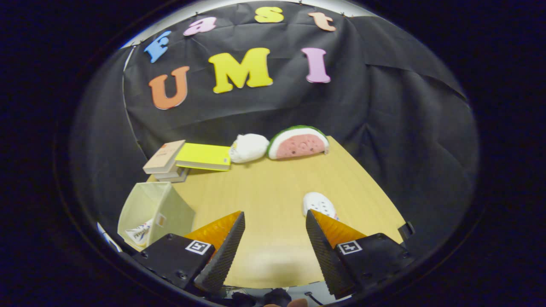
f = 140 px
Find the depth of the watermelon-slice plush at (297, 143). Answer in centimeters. 61.1 centimeters.
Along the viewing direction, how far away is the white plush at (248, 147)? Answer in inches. 23.4 inches.
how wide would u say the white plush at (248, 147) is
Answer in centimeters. 17.9 centimeters.
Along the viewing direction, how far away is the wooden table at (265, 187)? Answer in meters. 0.496 meters.
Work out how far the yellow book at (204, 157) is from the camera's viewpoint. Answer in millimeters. 561 millimeters.
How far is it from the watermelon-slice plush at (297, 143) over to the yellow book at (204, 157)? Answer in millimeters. 432 millimeters.
